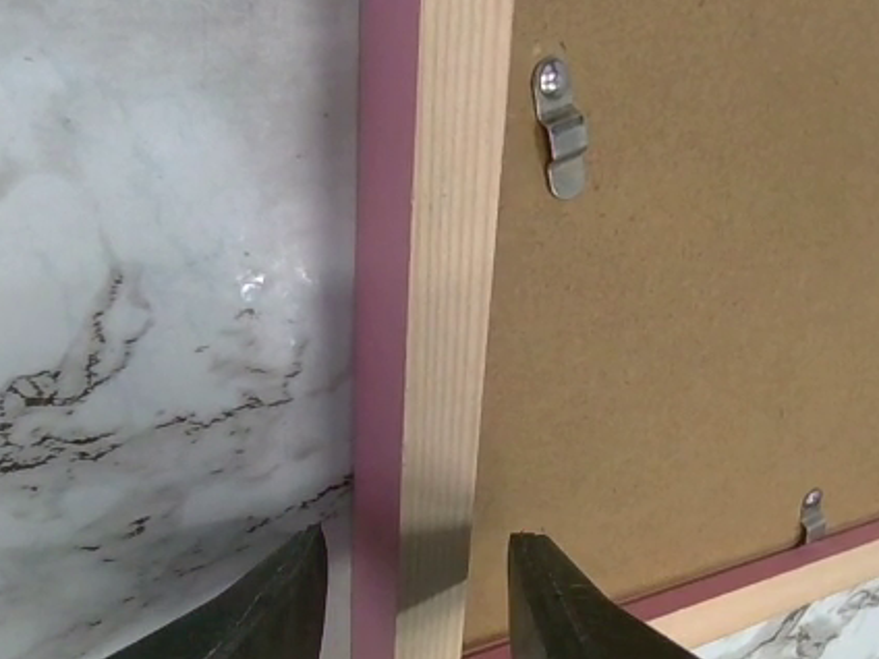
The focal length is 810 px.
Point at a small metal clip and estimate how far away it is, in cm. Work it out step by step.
Location: (564, 123)
Edge pixels: (551, 59), (575, 196)
Apparent size = √((575 − 551)² + (196 − 59)²) = 139 px
Actual size ≈ 2.3 cm
Depth = focal length × actual size ÷ apparent size = 810 × 2.3 ÷ 139 = 13.4 cm
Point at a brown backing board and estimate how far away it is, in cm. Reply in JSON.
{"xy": [828, 266], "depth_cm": 18.8}
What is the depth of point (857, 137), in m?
0.177
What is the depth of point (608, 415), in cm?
17.1
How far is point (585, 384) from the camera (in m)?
0.164
